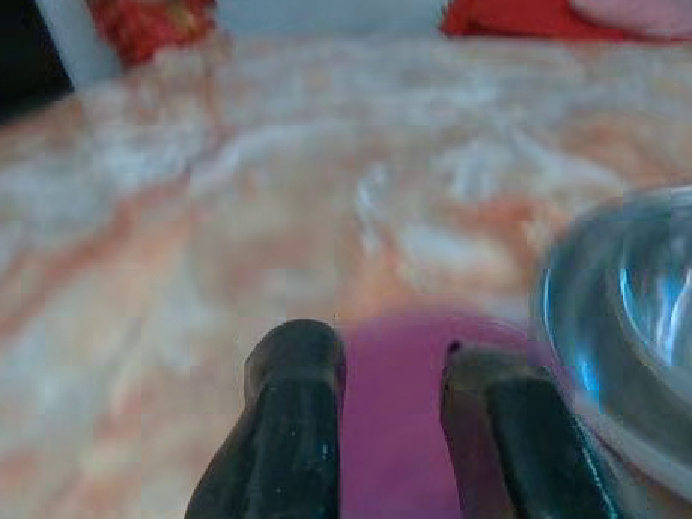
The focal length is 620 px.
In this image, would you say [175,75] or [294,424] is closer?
[294,424]

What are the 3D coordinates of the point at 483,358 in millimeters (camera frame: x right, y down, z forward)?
(20, 15, 91)

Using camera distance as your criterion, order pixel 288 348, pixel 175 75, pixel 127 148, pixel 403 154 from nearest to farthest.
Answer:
1. pixel 288 348
2. pixel 403 154
3. pixel 127 148
4. pixel 175 75

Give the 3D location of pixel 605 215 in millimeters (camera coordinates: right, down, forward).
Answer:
(119, -20, 284)

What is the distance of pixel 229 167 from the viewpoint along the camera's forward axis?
0.51 meters

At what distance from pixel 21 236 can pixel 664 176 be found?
0.46m

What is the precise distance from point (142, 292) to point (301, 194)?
0.444ft

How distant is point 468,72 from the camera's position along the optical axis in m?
0.61

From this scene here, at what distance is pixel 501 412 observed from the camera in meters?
0.07

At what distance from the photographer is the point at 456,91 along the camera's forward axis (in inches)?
22.55

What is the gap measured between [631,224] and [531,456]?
0.774ft

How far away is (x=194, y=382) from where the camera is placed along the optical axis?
0.30 m

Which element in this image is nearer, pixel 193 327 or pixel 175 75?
pixel 193 327

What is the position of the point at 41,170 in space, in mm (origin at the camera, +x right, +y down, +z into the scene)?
(-291, -84, 587)

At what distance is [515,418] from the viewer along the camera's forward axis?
0.07m

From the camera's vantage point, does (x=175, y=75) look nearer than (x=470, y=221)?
No

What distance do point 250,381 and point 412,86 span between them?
55.4cm

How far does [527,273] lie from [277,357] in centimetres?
25.7

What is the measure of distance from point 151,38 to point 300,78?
2.353 feet

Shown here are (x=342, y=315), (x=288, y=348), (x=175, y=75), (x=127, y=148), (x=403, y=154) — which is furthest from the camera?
(x=175, y=75)

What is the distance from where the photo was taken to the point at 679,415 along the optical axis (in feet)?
0.65

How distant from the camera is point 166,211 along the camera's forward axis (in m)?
0.46

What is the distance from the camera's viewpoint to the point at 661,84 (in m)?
0.51
